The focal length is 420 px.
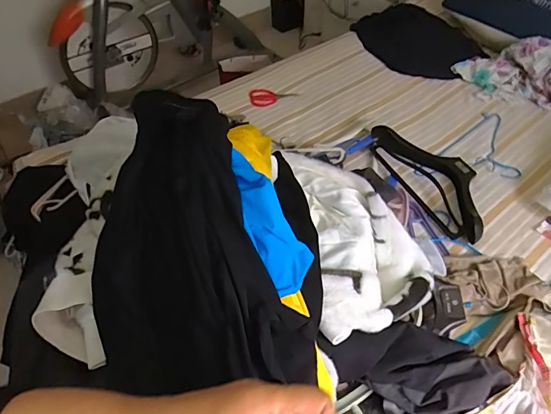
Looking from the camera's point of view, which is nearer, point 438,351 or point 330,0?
point 438,351

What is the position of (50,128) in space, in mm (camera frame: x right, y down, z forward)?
(-1083, -377, 2031)

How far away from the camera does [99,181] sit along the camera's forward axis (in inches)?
35.02

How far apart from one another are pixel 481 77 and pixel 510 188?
53.7cm

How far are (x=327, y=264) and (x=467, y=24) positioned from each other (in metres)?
1.371

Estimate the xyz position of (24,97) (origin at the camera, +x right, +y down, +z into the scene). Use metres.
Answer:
(-1.210, -0.529, 2.033)

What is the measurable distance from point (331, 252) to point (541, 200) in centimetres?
63.1

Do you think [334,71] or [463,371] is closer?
[463,371]

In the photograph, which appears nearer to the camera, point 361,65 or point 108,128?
point 108,128

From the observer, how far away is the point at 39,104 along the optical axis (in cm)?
201.4

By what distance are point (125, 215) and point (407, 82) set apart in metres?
1.178

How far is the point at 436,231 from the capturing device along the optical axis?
1.040 m

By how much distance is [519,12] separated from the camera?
1.524 meters

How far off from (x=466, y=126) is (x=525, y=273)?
574mm

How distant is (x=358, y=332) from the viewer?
691 millimetres

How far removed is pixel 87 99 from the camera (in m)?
2.025

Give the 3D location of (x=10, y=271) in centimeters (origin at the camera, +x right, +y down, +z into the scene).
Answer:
(-99.1, 23.9, 157.4)

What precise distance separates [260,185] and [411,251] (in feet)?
1.130

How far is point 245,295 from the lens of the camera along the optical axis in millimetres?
560

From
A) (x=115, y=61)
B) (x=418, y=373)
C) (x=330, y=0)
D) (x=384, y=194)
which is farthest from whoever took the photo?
(x=330, y=0)

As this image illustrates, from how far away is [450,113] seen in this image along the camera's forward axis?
1380 millimetres

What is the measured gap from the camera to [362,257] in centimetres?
73.9

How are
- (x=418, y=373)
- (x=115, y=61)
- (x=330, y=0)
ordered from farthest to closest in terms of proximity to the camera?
(x=330, y=0), (x=115, y=61), (x=418, y=373)
